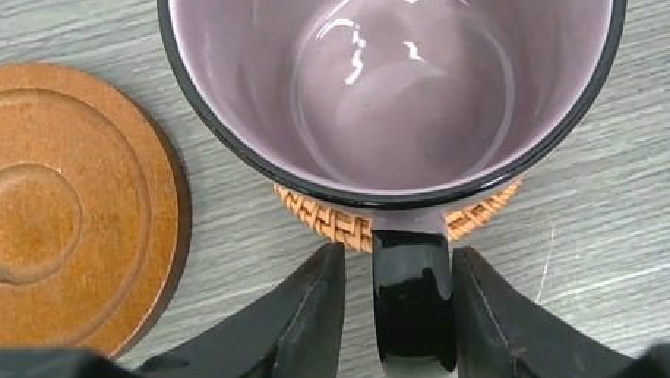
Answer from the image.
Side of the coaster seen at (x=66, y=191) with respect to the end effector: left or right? The answer is left.
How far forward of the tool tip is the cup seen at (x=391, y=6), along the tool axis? Around 7 cm forward.
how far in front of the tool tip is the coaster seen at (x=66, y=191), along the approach About 4 cm.
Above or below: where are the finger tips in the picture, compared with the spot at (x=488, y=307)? In the picture, the finger tips are above the spot at (x=488, y=307).
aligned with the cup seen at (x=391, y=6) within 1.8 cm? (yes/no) no
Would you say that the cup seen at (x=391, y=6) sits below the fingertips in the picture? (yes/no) No.
